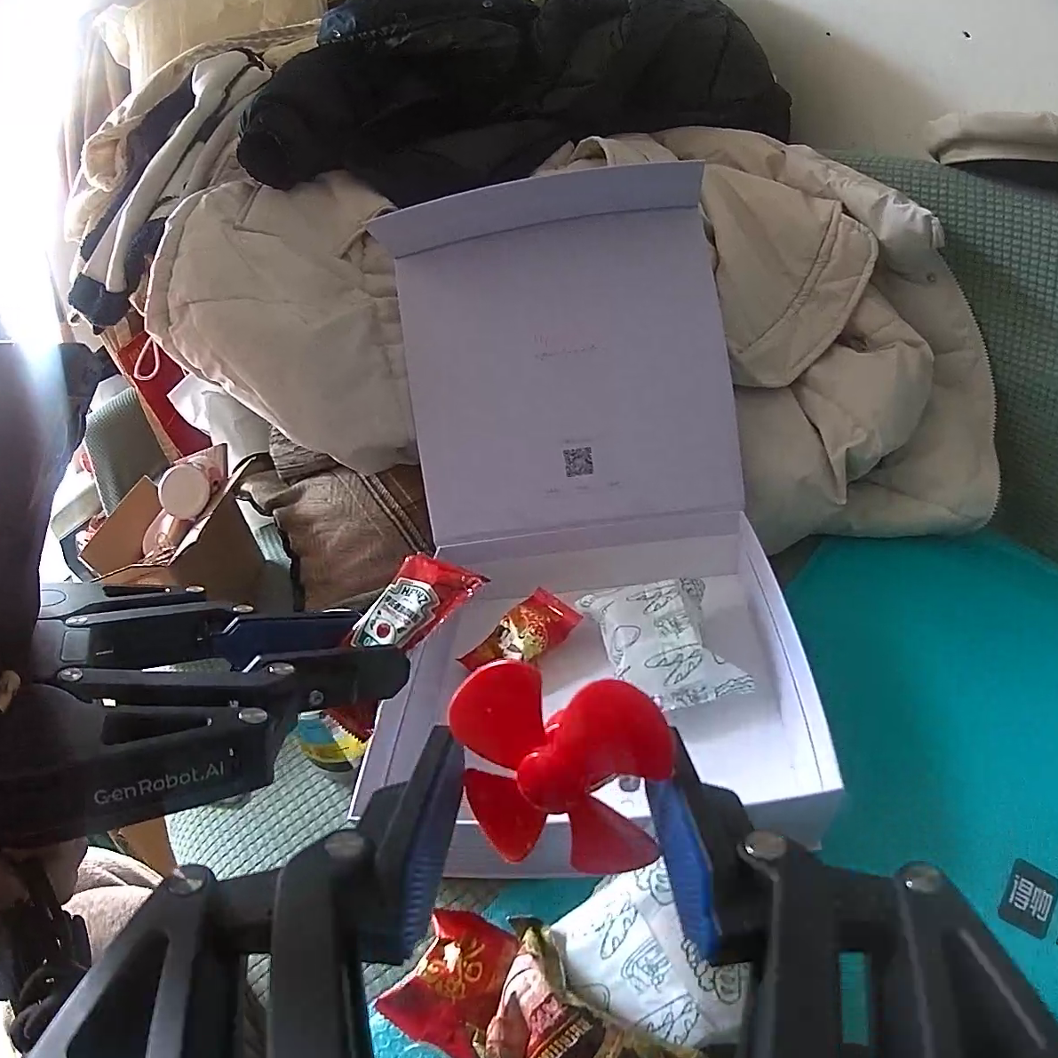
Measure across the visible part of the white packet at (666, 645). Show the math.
True size ≈ 8.0 cm
Edge pixels: (635, 585), (696, 704)
Size in pixels = √((696 − 635)² + (704 − 585)²) = 134 px
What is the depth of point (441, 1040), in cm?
17.9
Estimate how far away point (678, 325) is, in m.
0.33
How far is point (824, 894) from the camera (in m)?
0.06
